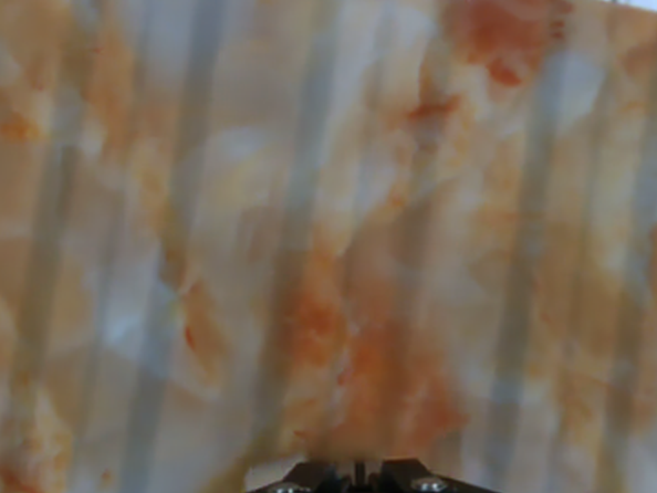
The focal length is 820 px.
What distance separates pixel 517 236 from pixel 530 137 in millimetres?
35

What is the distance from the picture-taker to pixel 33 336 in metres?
0.277

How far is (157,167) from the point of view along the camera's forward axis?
28.2cm

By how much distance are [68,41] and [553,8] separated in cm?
16.7

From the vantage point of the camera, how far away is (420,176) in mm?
284

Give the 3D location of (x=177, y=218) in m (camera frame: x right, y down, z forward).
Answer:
(-0.051, -0.010, 0.281)

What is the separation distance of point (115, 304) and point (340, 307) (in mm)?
75

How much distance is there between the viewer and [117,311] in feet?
0.914

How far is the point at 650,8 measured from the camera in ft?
0.958

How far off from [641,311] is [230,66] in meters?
0.166

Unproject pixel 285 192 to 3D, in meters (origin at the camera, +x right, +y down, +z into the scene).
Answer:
(-0.015, -0.018, 0.283)

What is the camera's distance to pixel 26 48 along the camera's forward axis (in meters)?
0.283

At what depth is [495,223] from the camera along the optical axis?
0.933 ft

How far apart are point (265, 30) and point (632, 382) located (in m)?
0.176

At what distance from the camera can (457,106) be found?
0.939 feet

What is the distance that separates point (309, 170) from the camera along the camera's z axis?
283 mm

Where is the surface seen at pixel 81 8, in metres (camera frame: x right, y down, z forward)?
(-0.083, -0.080, 0.284)
